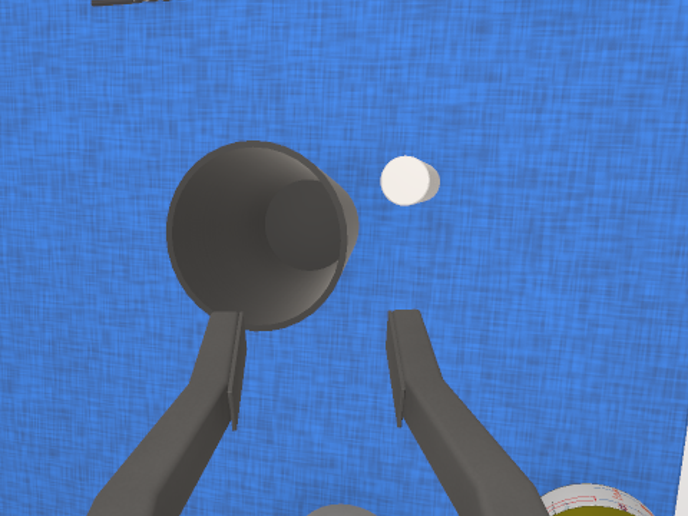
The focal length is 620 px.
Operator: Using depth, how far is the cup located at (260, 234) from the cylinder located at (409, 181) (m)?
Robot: 0.123 m
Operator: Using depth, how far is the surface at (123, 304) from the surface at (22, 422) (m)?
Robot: 0.123 m
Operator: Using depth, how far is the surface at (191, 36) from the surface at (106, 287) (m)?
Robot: 0.168 m
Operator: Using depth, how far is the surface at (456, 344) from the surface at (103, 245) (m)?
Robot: 0.235 m
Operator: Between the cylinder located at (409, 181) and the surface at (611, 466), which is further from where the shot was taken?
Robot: The surface at (611, 466)
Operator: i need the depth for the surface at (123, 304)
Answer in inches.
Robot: 15.9 in
